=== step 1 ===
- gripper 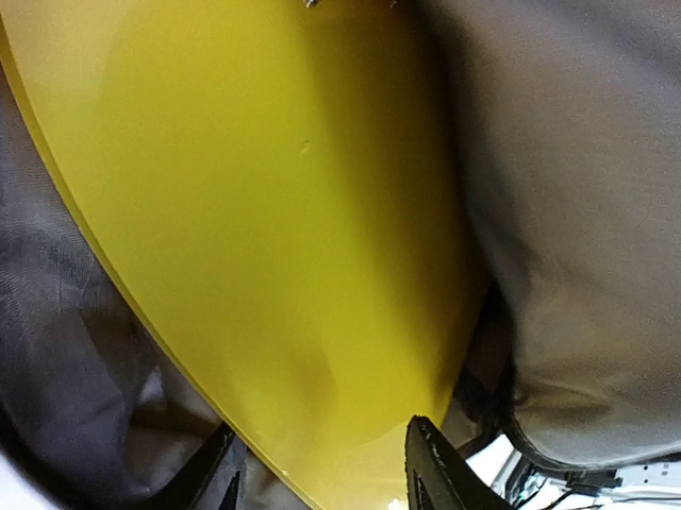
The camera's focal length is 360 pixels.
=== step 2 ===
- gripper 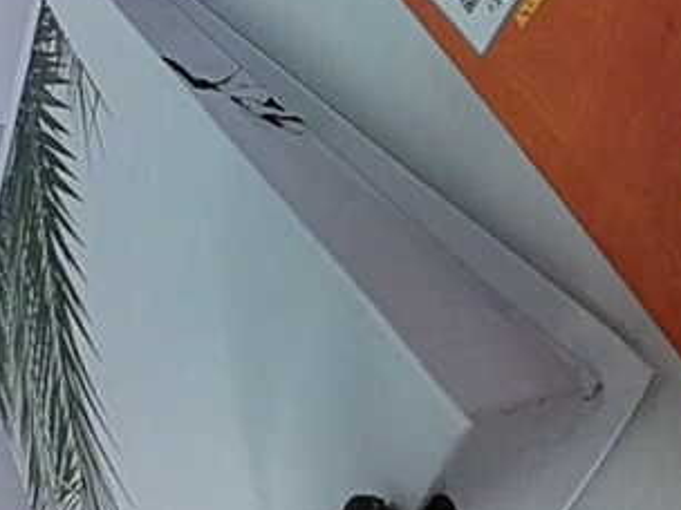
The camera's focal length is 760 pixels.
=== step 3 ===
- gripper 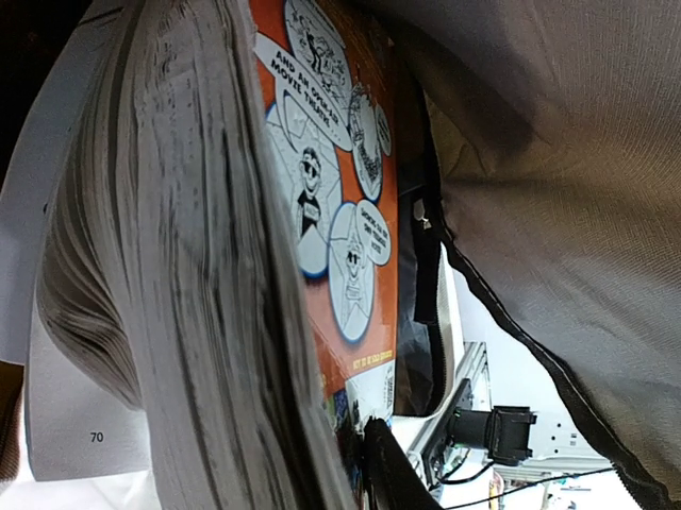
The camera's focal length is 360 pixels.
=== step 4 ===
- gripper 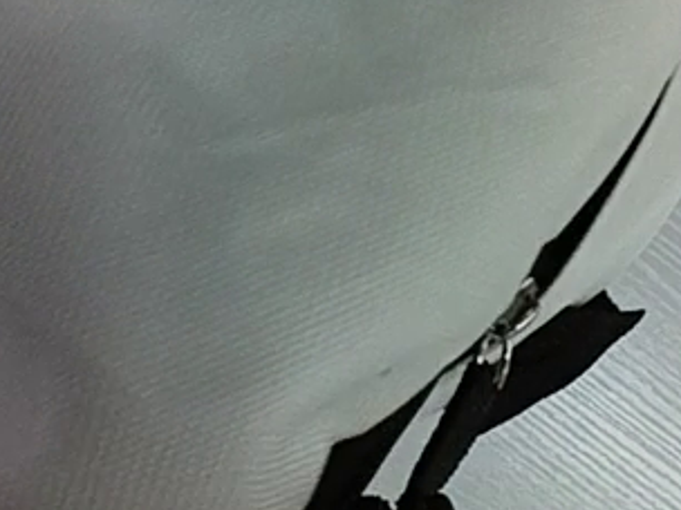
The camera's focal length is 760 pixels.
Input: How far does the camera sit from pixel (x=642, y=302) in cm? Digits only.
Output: 27.8
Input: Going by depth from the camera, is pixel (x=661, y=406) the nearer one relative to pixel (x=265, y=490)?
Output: No.
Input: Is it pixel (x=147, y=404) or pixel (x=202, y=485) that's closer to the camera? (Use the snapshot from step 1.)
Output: pixel (x=202, y=485)
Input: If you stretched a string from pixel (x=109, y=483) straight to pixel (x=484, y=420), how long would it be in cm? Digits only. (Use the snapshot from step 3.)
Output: 50.0
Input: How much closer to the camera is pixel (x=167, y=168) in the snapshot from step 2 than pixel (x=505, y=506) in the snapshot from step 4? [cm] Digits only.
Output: 11.9
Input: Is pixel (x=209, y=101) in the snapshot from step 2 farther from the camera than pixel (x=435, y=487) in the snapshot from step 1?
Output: Yes.
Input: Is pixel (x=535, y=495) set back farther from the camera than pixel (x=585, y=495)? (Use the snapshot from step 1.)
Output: Yes.
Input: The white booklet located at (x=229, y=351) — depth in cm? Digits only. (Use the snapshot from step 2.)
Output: 13.0
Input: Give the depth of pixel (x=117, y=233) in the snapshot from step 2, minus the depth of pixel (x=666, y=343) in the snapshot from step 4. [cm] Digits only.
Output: -10.4
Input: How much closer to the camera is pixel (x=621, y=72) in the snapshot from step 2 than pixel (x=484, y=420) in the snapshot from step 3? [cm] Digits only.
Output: 37.5
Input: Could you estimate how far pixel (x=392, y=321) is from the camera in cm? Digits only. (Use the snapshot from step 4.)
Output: 11.1
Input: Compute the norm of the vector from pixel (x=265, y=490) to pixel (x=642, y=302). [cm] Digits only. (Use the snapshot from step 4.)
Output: 21.7
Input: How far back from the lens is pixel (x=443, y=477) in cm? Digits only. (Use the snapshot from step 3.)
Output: 47.8
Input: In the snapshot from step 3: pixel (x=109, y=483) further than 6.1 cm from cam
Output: Yes.
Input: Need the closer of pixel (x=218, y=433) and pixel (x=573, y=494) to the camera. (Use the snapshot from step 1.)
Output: pixel (x=218, y=433)
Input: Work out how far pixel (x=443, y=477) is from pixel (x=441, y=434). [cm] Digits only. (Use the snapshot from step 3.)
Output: 9.0
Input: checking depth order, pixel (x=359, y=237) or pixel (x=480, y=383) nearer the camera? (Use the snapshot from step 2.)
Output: pixel (x=480, y=383)
